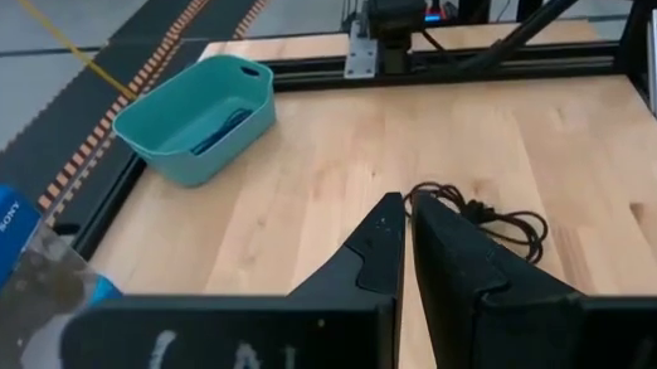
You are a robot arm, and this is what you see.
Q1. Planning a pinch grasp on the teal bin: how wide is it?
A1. 8.4 inches

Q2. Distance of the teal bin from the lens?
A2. 23.7 inches

